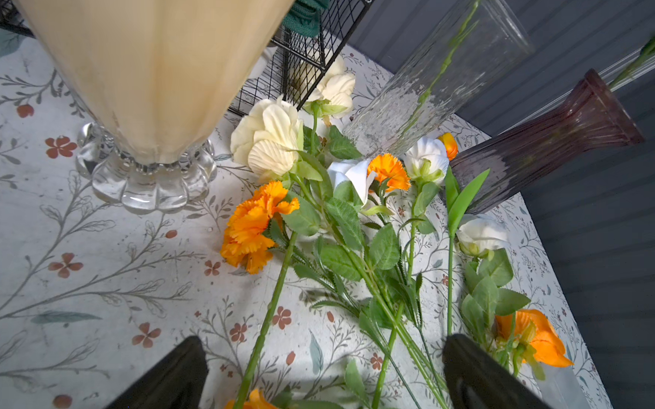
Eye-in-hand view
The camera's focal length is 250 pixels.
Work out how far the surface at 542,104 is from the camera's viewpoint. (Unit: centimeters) 63 centimeters.
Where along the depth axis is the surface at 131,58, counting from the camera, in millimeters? 84 millimeters.
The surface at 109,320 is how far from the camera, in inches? 6 inches.
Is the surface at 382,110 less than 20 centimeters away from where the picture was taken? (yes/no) No.
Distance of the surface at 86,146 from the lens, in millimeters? 164 millimeters.
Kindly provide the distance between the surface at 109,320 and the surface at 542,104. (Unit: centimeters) 88 centimeters.
